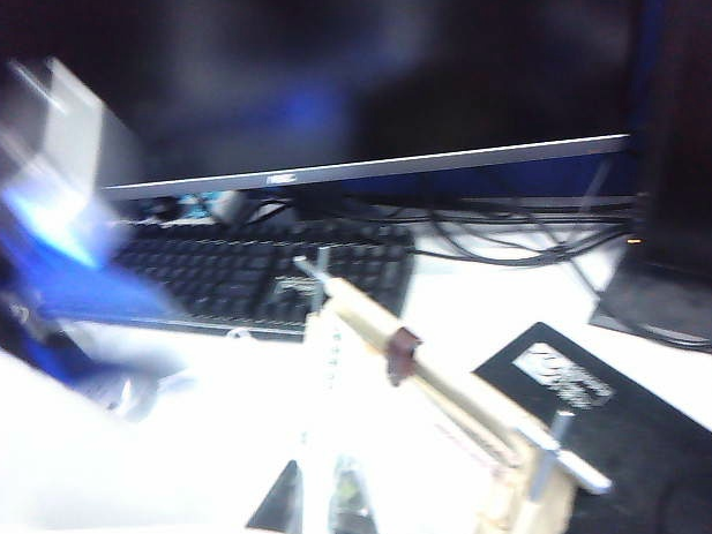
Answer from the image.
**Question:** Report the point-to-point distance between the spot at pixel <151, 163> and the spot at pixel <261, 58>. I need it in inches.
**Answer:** 6.3 inches

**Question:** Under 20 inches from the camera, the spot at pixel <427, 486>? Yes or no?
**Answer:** yes

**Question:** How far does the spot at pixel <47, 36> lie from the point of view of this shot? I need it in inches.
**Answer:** 17.0 inches

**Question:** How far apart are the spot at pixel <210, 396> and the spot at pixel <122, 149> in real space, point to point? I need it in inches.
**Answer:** 9.7 inches

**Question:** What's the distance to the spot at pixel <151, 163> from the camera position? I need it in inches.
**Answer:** 20.1 inches

